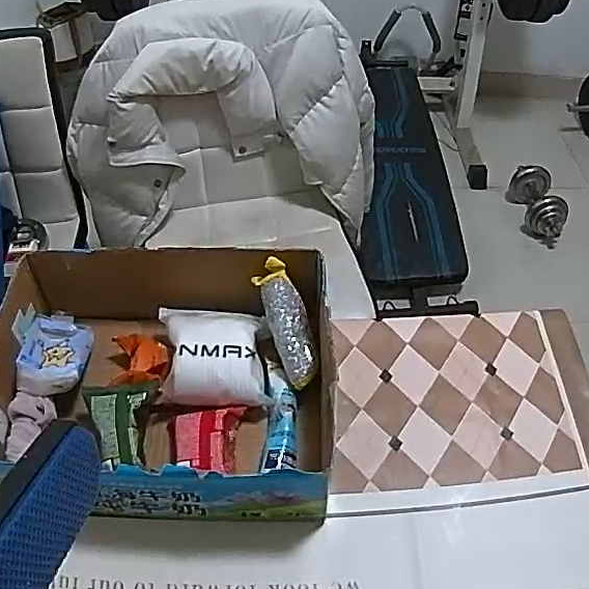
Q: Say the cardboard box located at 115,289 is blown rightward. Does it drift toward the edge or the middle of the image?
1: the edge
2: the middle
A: 2
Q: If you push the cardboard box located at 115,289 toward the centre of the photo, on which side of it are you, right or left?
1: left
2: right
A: 1
